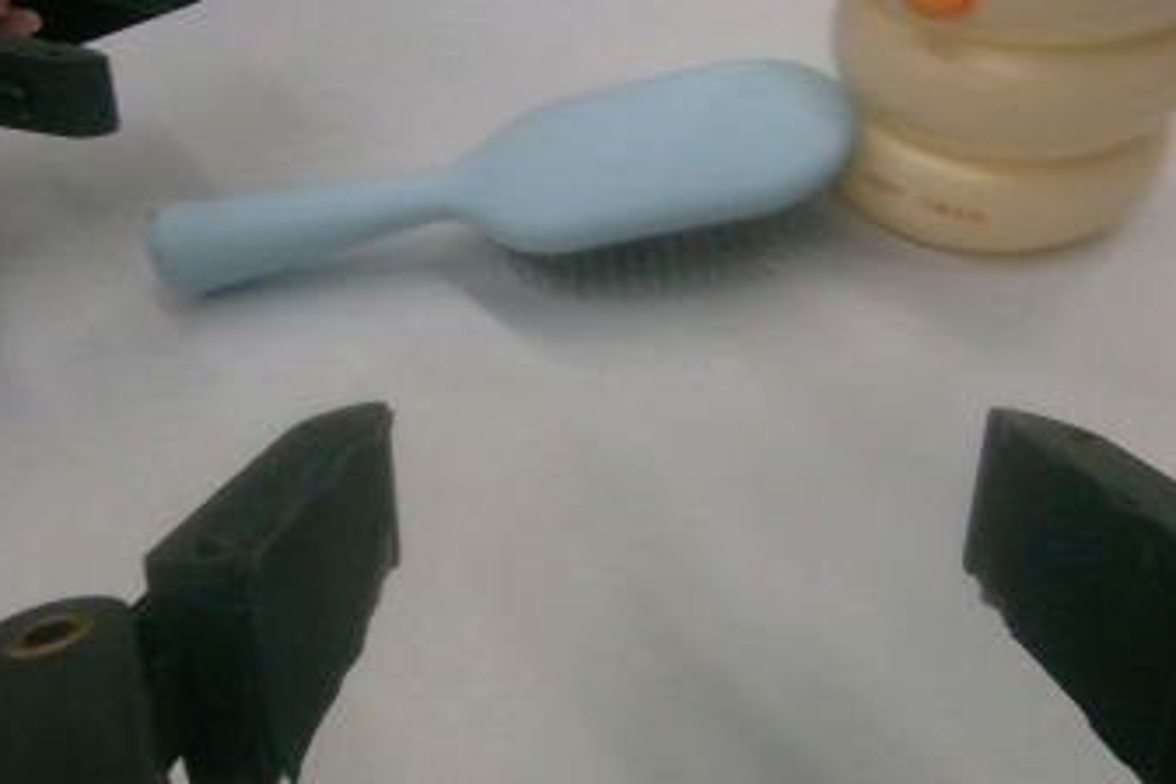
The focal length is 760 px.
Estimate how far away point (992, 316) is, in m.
0.222
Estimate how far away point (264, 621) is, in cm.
6.5
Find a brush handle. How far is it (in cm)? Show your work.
Pixel: (229, 243)
Edge pixels: (152, 252), (451, 216)
Apparent span = sqrt((451 - 152)**2 + (252 - 216)**2) = 301 px
True span ~ 9.7 cm
Depth = focal length * true span / apparent span = 760 * 9.7 / 301 = 24.5 cm
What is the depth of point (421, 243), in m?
0.269
